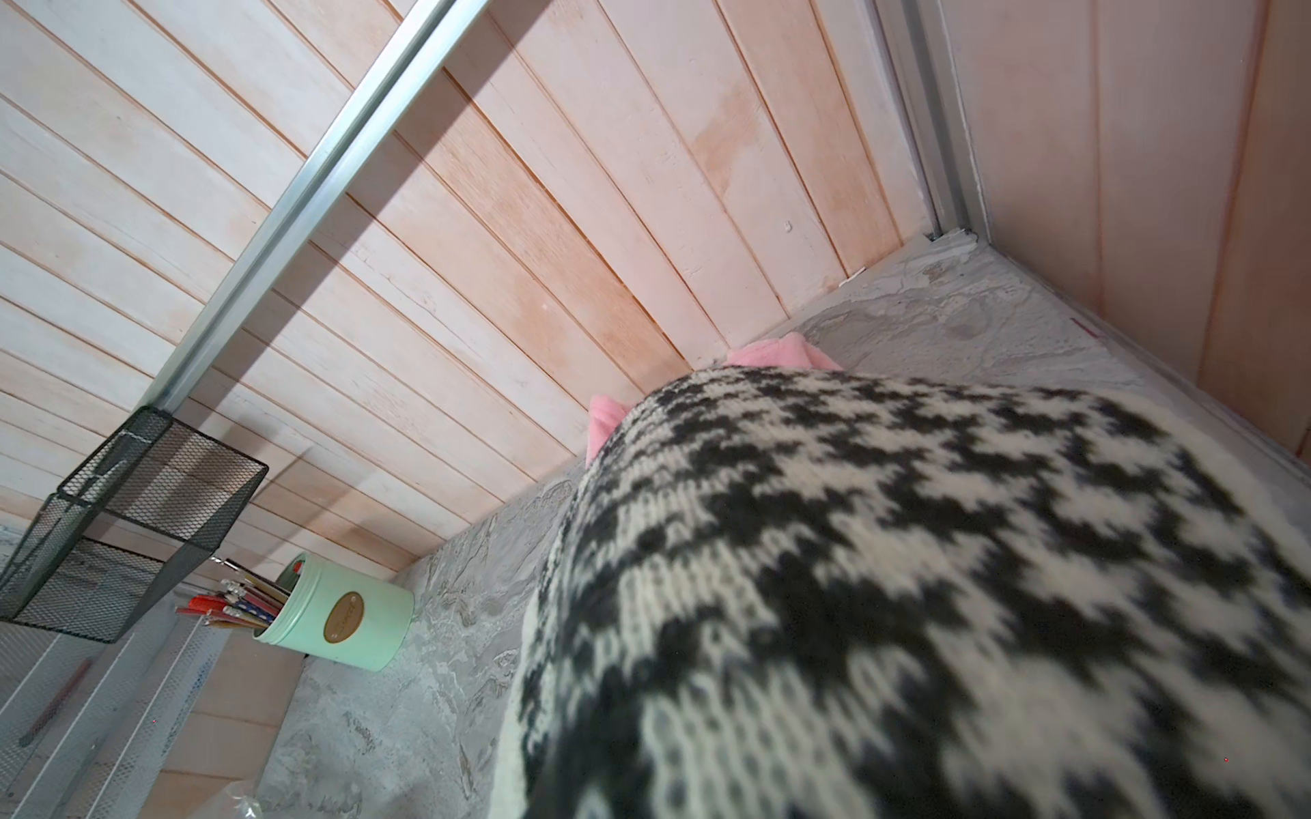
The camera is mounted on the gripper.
The maximum extent of the mint green pencil cup seen at column 343, row 618 is roughly 0.146 m.
